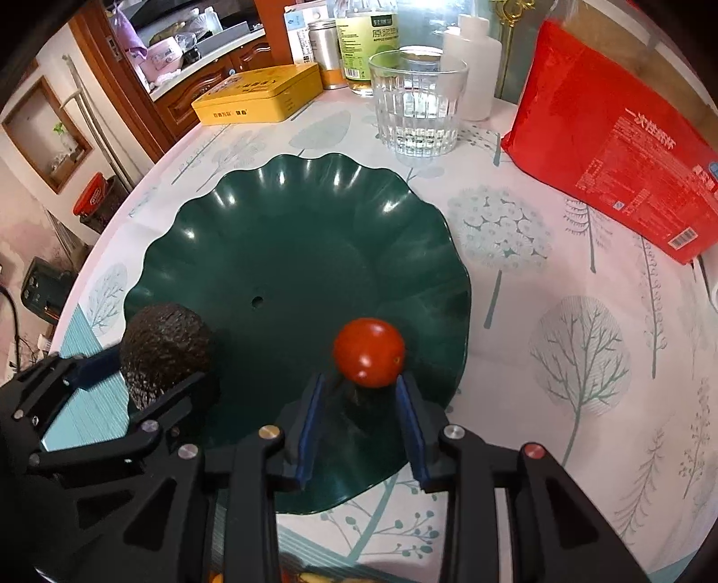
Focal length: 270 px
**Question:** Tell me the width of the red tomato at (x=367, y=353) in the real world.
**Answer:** Around 34 mm.

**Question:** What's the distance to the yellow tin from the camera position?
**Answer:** Around 230 mm.

